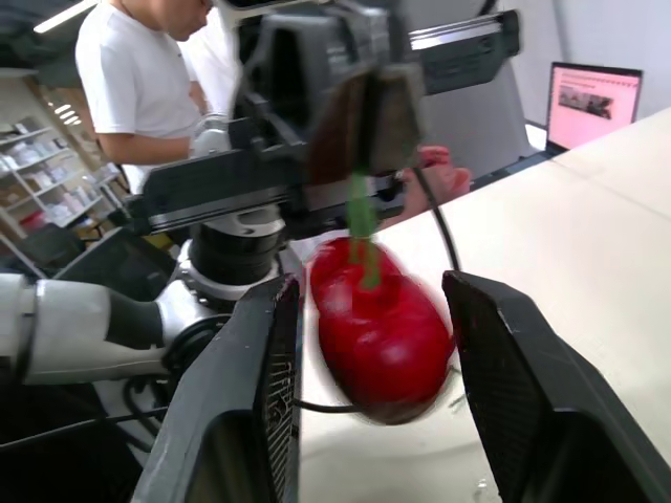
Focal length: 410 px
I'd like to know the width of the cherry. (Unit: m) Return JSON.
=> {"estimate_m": 0.025}
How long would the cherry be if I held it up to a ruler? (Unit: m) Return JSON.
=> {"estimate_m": 0.042}
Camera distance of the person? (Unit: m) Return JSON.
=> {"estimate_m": 0.932}
